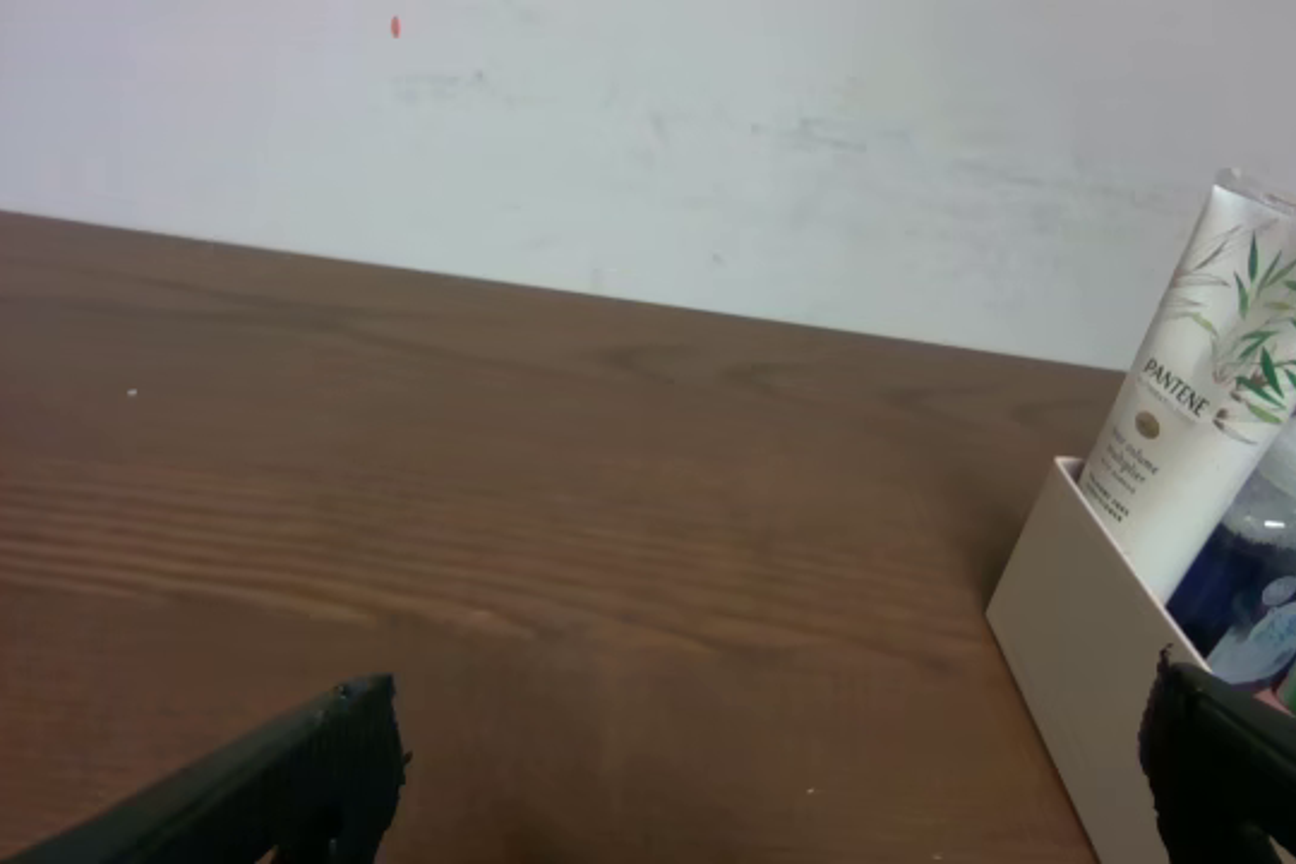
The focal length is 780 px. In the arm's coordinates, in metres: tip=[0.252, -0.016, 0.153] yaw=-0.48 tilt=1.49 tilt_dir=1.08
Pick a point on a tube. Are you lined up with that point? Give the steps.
Tube: at (1287, 262)
Where the gripper would land if it went straight down: below the image
Gap right in the image ≈ 0.159 m
Gap up in the image ≈ 0.169 m
Image right, in the arm's axes = (cos(yaw), sin(yaw)) = (cos(-0.48), sin(-0.48)) = (0.887, -0.462)
Image up, in the arm's axes = (-sin(yaw), cos(yaw)) = (0.462, 0.887)
Move = gap right × image right + gap up × image up = 0.159 × (0.887, -0.462) + 0.169 × (0.462, 0.887) = (0.219, 0.076) m
Target = tip + move = (0.252, -0.016) + (0.219, 0.076) = (0.471, 0.060) m
Distance to move = √(0.219² + 0.076²) = 0.232 m
Lined up (within 0.02 m)? 0.232 ≥ 0.02, so no
